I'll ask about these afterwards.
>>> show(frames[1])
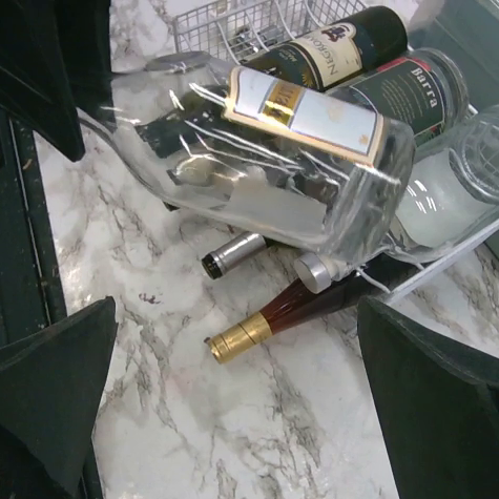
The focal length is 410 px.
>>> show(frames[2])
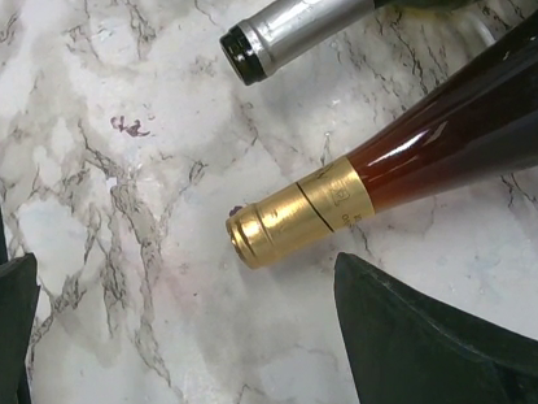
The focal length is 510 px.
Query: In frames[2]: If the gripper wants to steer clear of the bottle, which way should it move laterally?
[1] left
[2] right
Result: 1
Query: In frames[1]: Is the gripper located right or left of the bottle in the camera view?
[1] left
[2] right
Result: 1
